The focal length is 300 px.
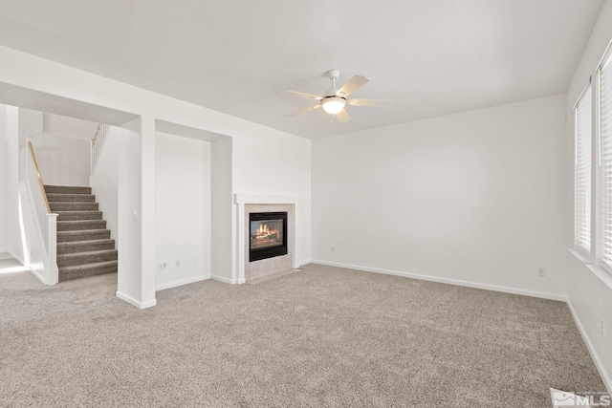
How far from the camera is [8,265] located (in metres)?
5.92

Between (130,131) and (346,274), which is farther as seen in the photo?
(346,274)

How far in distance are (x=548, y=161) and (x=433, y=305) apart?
2.41 m

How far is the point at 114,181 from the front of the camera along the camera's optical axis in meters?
6.03

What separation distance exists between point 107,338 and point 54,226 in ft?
10.1

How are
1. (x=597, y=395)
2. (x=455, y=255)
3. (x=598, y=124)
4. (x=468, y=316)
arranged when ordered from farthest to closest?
(x=455, y=255)
(x=468, y=316)
(x=598, y=124)
(x=597, y=395)

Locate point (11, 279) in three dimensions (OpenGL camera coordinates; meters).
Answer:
(-4.69, -1.20, -4.85)

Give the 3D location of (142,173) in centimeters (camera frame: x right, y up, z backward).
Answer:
(-194, 36, -360)

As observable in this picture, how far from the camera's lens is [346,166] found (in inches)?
232

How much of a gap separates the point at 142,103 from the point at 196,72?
931mm

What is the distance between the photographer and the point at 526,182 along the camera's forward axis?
411 cm

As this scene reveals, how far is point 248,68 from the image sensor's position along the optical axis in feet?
10.1

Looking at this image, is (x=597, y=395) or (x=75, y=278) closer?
(x=597, y=395)

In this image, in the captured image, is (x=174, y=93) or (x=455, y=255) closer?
(x=174, y=93)

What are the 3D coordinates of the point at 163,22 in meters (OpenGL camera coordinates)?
(-1.08, 1.38, -2.32)

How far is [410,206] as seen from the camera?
16.8 ft

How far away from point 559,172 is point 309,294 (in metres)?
3.60

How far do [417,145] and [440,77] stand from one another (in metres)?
1.79

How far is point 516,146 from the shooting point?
4.17 metres

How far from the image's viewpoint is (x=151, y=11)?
2.19 m

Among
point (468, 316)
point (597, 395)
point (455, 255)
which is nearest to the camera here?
point (597, 395)

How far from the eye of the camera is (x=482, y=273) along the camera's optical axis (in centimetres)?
444

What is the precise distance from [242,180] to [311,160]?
1974 millimetres
